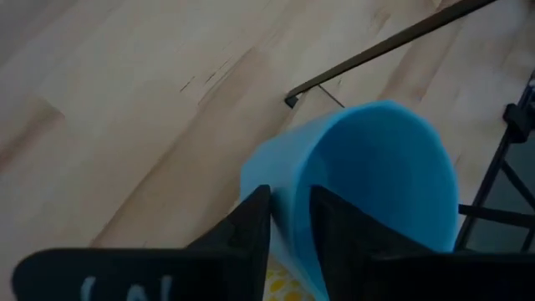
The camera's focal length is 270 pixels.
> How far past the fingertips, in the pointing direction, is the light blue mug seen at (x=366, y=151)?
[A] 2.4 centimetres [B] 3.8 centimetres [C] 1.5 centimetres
[B]
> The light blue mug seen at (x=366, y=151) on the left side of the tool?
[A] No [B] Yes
[A]
